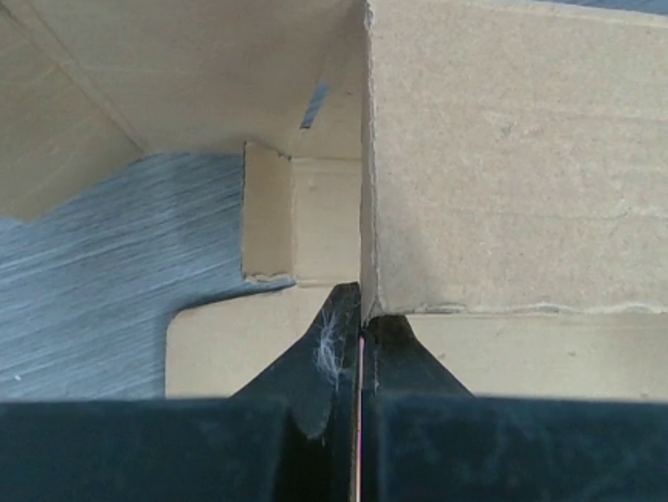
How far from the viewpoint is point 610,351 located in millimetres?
302

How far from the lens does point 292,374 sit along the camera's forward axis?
0.306 feet

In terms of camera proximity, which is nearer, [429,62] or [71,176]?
[429,62]

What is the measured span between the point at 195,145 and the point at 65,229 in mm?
70

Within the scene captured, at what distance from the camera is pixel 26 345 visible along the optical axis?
0.889 feet

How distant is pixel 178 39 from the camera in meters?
0.135

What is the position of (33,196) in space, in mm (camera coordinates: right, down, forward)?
(-115, -21, 235)

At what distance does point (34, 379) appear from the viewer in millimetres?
272

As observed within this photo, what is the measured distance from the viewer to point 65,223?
0.271 meters

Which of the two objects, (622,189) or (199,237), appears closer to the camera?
(622,189)

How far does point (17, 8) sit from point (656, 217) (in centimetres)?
12.8

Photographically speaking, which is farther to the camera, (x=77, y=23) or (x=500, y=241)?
(x=77, y=23)

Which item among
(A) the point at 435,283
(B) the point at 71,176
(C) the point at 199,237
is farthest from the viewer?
(C) the point at 199,237

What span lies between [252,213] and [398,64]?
162 mm

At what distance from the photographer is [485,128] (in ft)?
0.339

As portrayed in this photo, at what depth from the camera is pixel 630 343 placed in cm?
30.3

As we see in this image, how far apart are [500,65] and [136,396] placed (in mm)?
231

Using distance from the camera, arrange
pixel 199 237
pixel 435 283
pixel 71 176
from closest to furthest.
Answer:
pixel 435 283, pixel 71 176, pixel 199 237

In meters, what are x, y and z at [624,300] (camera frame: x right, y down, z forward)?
(0.047, 0.008, 0.096)

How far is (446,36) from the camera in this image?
0.352ft

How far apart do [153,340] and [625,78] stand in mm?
229

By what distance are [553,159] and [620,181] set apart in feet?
0.042

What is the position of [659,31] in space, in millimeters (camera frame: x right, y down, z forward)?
(64, -43, 113)
